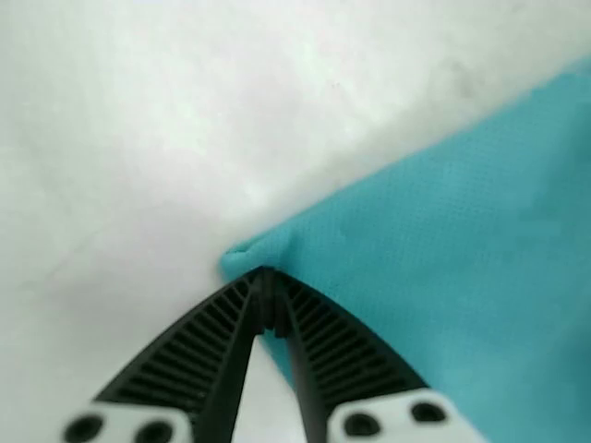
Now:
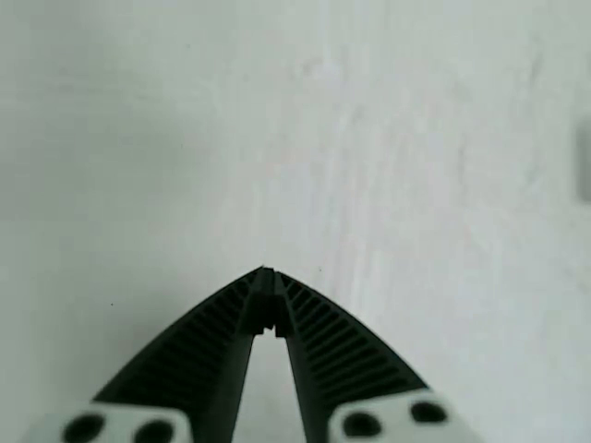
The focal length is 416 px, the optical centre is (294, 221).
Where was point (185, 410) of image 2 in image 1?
on the gripper
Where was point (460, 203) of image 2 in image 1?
hidden
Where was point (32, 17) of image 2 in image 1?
out of view
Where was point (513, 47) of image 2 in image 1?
[315, 180]
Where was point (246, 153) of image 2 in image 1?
[18, 398]
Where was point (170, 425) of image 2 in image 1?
on the gripper
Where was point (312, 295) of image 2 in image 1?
on the gripper
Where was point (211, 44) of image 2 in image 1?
out of view
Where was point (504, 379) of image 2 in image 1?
out of view
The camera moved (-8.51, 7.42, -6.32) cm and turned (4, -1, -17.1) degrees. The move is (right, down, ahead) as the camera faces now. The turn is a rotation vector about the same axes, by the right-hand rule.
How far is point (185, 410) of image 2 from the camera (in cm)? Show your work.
Same point in image 1: it moves with the camera, so can't triangulate
Estimated depth ≈ 8.0 cm
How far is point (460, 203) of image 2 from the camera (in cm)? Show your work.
Same point in image 1: hidden, so can't triangulate
Estimated depth ≈ 19.5 cm
